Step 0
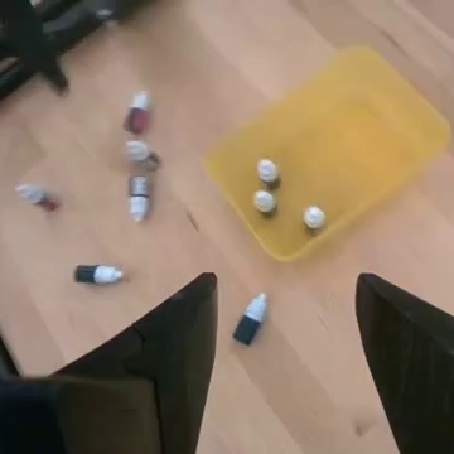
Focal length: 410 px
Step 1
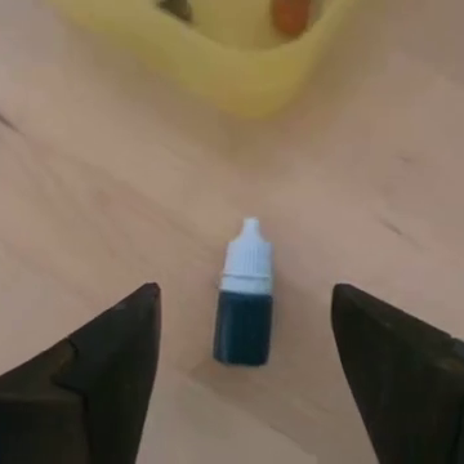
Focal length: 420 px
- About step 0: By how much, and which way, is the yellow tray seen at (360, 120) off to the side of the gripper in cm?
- 10 cm right
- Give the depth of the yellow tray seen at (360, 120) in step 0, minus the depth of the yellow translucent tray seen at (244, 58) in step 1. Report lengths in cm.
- 27 cm
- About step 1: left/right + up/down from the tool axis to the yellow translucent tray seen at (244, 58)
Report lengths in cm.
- 0 cm left, 6 cm up
